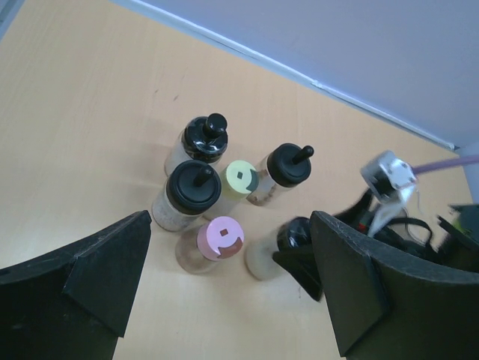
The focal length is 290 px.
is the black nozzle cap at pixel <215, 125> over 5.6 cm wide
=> No.
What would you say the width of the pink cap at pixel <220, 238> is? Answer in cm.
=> Around 5.5 cm, I'd say.
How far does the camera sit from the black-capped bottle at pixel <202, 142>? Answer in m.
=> It's roughly 0.355 m from the lens.
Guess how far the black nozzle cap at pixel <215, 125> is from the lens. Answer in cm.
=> That's 33.6 cm.
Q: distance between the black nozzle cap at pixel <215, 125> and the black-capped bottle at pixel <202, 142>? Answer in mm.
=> Roughly 30 mm.
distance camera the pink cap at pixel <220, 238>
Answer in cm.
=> Around 32.9 cm.
